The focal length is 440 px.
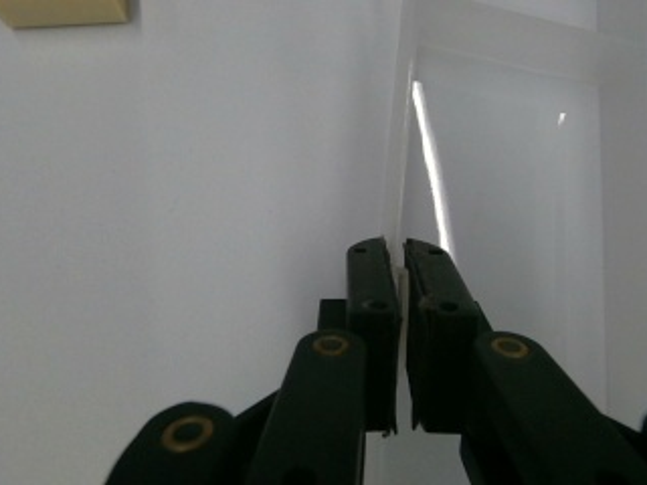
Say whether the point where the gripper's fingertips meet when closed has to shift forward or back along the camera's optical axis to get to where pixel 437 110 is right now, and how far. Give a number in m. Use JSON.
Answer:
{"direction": "forward", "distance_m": 0.021}

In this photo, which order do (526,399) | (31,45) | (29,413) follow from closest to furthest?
(526,399) < (29,413) < (31,45)

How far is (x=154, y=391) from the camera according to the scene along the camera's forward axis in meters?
0.112

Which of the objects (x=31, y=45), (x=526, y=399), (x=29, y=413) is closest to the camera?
(x=526, y=399)

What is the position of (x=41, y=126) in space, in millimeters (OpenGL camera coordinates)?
(-78, 32, -125)

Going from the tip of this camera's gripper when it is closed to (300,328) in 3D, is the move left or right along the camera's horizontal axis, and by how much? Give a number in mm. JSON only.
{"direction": "left", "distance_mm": 21}

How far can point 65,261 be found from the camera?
0.118 metres

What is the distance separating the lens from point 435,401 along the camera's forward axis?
0.213 ft

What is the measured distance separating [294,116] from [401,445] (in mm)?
93

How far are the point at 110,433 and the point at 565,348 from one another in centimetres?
12.1

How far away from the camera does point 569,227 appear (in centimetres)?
12.7

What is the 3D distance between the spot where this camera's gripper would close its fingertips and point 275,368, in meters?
0.038

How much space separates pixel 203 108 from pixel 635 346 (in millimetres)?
142

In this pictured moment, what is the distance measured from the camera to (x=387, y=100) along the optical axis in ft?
0.435

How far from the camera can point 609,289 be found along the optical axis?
123mm

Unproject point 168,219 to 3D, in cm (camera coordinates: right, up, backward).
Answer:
(-4.2, 0.6, -12.1)

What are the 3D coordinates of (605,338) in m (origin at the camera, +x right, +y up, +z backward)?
(0.080, -0.027, -0.120)

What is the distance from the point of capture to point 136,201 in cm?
12.2

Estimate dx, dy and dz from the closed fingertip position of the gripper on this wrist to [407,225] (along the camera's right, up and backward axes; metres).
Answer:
(0.008, 0.011, -0.012)

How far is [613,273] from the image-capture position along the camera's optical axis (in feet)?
0.407

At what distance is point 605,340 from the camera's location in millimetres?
120

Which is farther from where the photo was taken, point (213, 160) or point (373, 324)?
point (213, 160)

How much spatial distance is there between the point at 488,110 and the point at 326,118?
0.166ft

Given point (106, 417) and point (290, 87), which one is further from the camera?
point (290, 87)

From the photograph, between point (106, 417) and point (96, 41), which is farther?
point (96, 41)

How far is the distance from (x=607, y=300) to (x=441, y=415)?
8.7 centimetres

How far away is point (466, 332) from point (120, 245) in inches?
3.69
